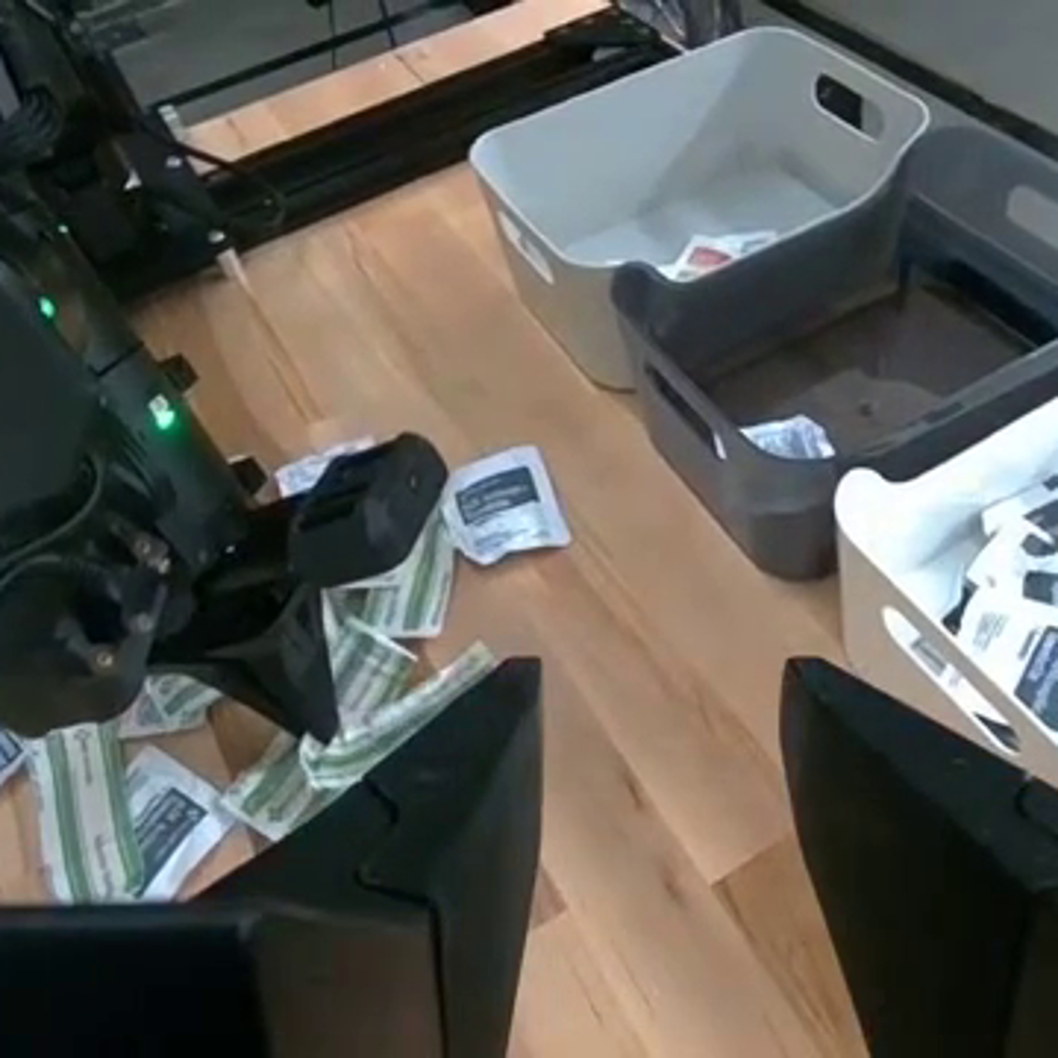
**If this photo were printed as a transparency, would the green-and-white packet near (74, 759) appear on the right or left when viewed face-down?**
Right

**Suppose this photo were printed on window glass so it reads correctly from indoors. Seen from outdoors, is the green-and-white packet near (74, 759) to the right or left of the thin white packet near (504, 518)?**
Right

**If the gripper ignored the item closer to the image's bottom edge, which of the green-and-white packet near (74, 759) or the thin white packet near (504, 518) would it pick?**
The thin white packet

